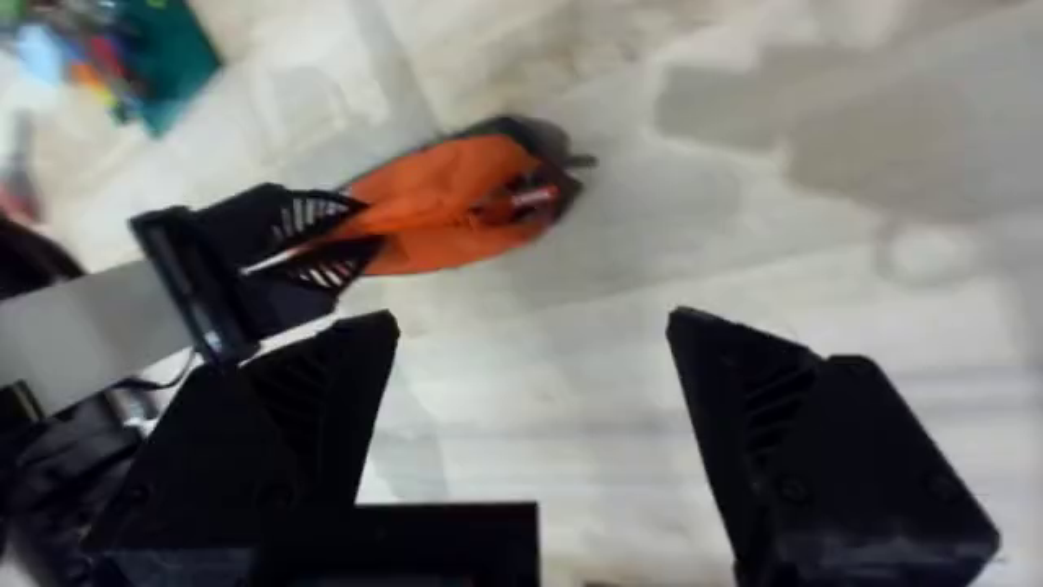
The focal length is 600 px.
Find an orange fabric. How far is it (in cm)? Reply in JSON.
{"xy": [429, 193], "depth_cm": 34.9}
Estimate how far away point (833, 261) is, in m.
0.34
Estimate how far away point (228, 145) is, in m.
0.56
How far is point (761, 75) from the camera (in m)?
0.32
